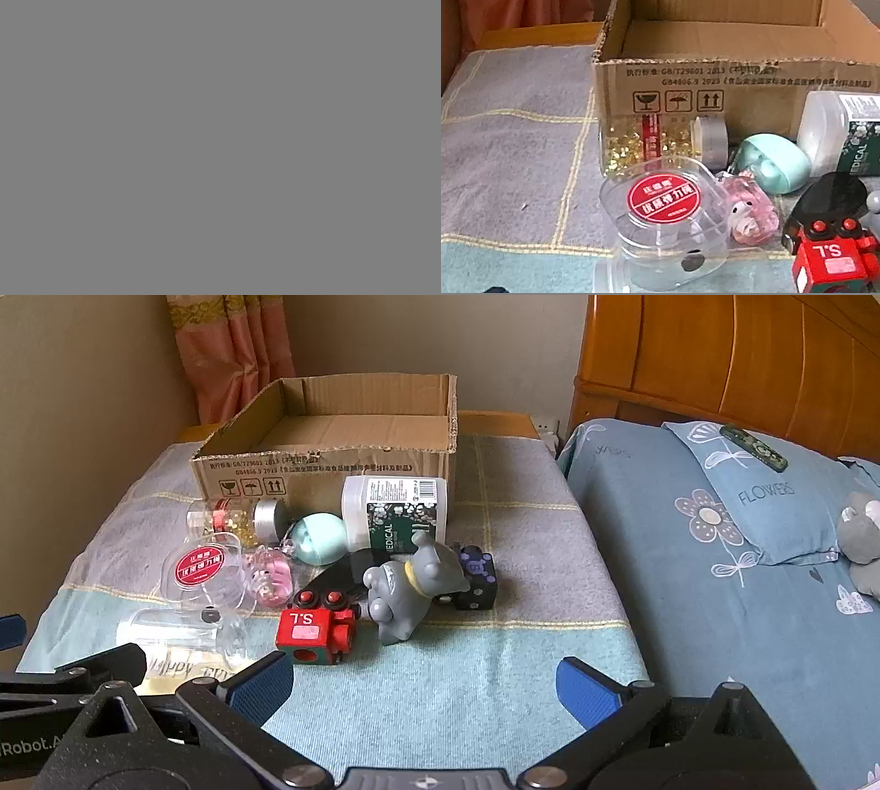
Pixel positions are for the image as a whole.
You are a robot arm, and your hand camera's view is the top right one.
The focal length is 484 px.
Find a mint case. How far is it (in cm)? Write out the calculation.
Position in the image: (772, 160)
Edge pixels: (741, 144), (806, 183)
Apparent size = sqrt((806 - 741)**2 + (183 - 144)**2) = 76 px
Physical size ~ 5.7 cm
Distance = focal length * physical size / apparent size = 484 * 5.7 / 76 = 36.3 cm
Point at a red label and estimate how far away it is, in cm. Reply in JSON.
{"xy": [664, 197], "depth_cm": 28.9}
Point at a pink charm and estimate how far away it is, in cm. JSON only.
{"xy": [753, 215], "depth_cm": 30.2}
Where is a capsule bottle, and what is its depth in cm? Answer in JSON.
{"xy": [651, 139], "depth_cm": 33.2}
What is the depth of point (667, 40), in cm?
51.2
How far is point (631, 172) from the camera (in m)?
0.306
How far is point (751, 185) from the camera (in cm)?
31.6
